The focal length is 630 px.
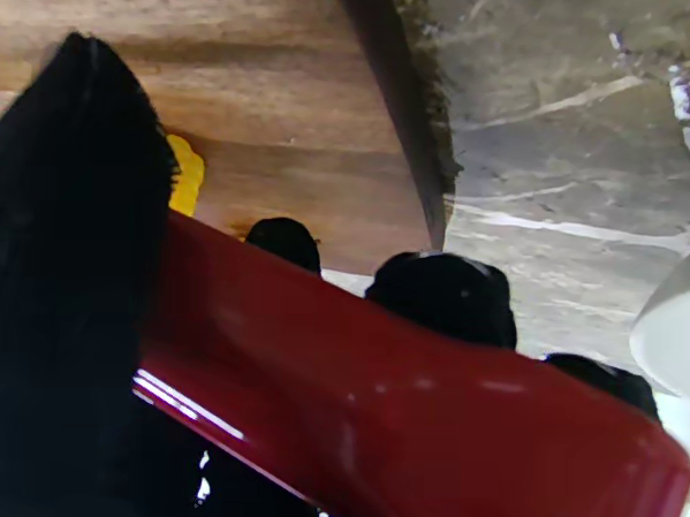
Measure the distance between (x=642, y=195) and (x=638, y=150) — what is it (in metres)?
0.02

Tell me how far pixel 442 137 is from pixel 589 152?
0.110ft

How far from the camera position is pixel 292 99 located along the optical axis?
14.6cm

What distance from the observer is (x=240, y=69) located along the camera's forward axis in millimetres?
139

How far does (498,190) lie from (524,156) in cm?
2.3

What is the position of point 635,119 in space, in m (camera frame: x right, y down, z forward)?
(0.059, -0.029, 0.148)

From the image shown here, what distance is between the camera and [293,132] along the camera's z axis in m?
0.16

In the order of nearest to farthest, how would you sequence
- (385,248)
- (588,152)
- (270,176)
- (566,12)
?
(566,12) < (588,152) < (270,176) < (385,248)

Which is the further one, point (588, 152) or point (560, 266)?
point (560, 266)

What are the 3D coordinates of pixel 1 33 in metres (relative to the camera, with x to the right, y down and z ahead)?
(-0.085, -0.056, 0.145)

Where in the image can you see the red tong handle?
(386, 424)

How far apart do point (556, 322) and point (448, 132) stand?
0.581ft

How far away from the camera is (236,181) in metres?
0.21

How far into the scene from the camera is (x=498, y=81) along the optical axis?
14.6cm

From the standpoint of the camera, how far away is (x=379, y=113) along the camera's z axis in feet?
0.47

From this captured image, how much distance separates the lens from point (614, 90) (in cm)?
14.2

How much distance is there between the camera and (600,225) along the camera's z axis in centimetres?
20.2

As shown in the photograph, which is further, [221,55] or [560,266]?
[560,266]
